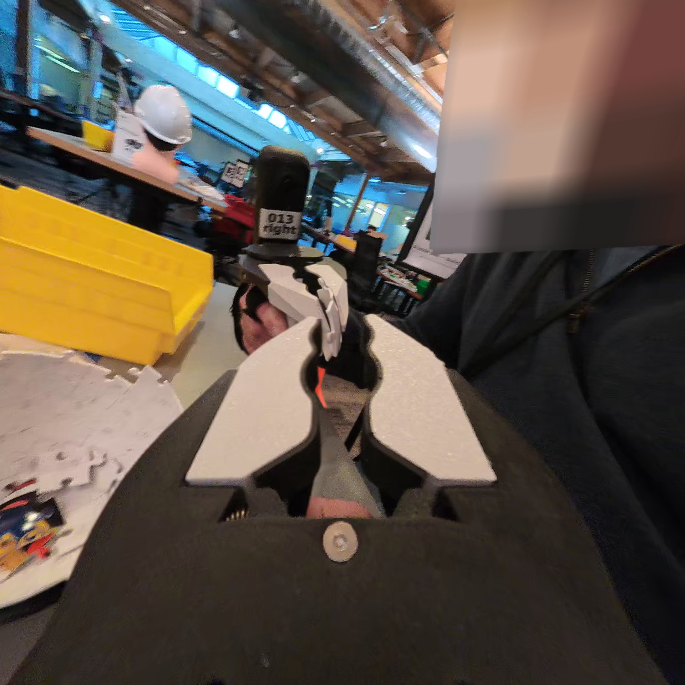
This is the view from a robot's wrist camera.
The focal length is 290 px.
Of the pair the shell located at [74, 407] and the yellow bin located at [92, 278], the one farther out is the yellow bin.
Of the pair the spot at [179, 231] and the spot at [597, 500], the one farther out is the spot at [179, 231].
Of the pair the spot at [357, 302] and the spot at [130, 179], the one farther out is the spot at [357, 302].
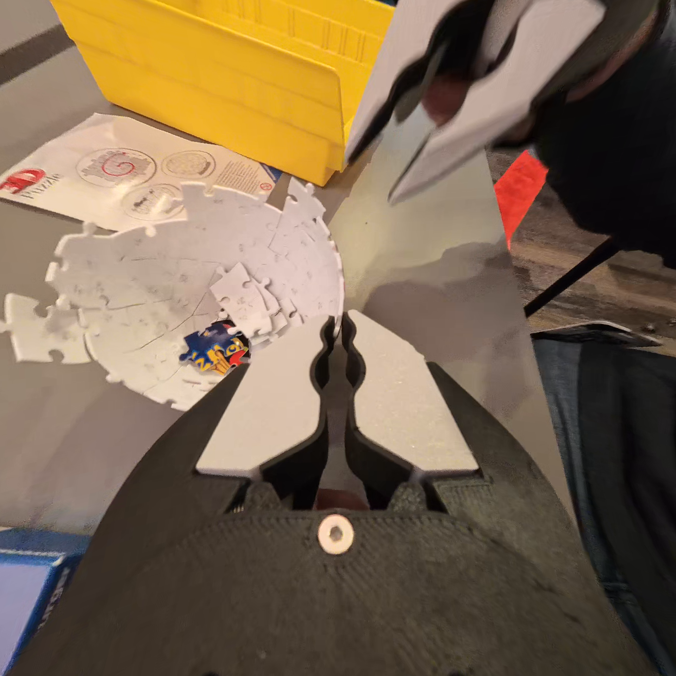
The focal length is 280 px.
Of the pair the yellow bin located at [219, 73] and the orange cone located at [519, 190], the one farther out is the orange cone.
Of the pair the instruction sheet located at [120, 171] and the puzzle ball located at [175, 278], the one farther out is the instruction sheet.
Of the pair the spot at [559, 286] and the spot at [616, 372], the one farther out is the spot at [559, 286].
